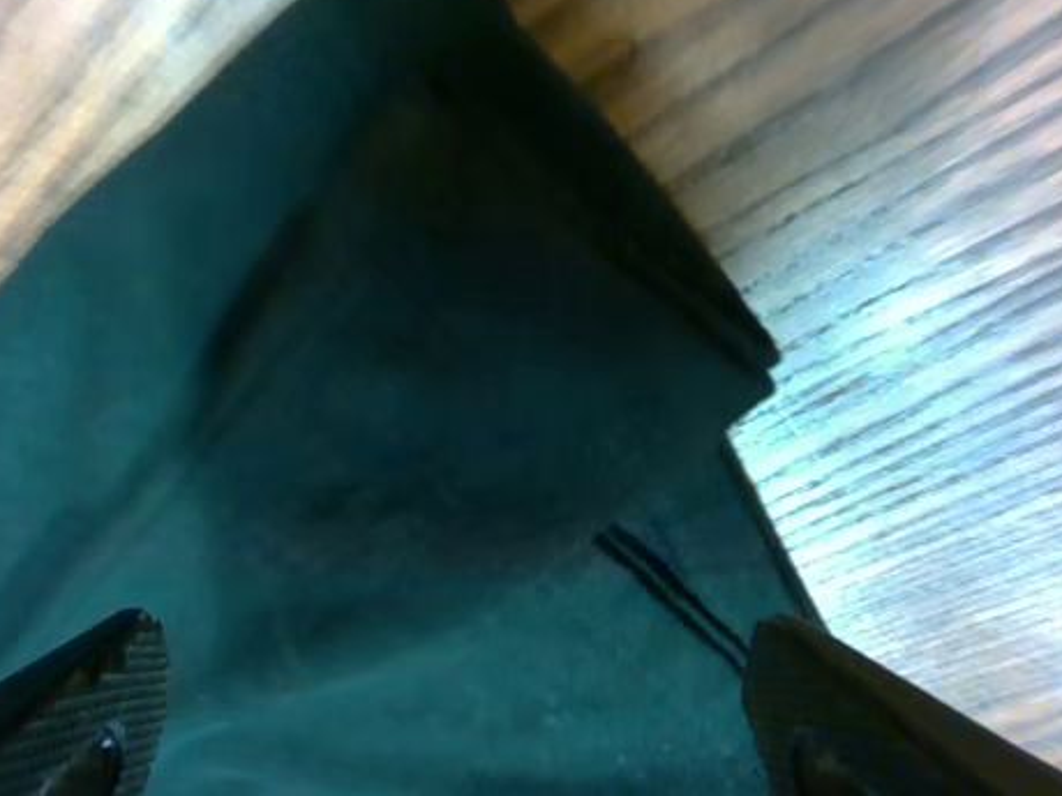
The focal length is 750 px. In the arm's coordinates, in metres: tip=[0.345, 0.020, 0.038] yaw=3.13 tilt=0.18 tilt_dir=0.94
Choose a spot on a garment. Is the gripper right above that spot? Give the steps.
Garment: at (372, 354)
Where the gripper would land: (481, 449)
Offset right in the image ≈ -0.018 m
Offset up in the image ≈ 0.018 m
Image right, in the arm's axes = (cos(yaw), sin(yaw)) = (cos(3.13), sin(3.13)) = (-1.000, 0.012)
Image up, in the arm's axes = (-sin(yaw), cos(yaw)) = (-0.012, -1.000)
Move = offset right * image right + offset up * image up = -0.018 * (-1.000, 0.012) + 0.018 * (-0.012, -1.000) = (0.018, -0.018) m
Goal = tip + move = (0.345, 0.020) + (0.018, -0.018) = (0.363, 0.002) m
Length of the move = sqrt(0.018^2 + (-0.018)^2) = 0.025 m
Lined up (within 0.02 m)? 0.025 >= 0.02, so no
